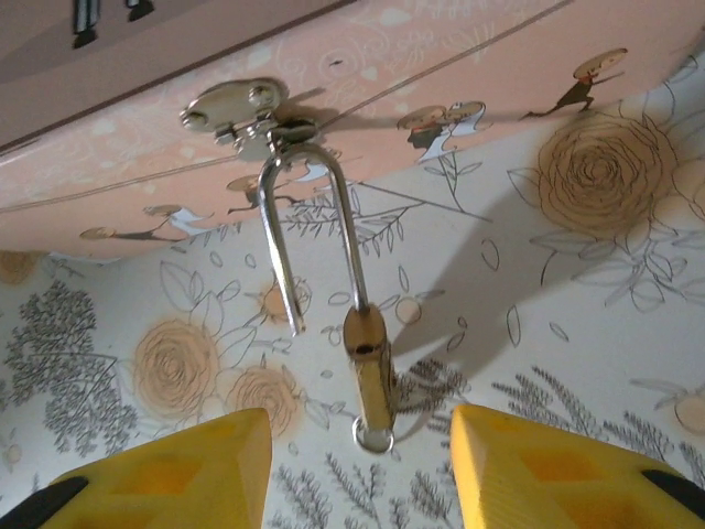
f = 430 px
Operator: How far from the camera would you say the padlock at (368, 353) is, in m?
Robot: 0.116 m.
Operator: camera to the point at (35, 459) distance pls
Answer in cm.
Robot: 18.7 cm.
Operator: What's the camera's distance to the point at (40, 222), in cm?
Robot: 12.8 cm.
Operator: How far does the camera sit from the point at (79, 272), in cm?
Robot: 19.3 cm.
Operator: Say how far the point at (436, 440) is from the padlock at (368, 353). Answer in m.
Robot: 0.050 m.
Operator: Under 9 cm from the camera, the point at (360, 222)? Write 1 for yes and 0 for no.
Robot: 0
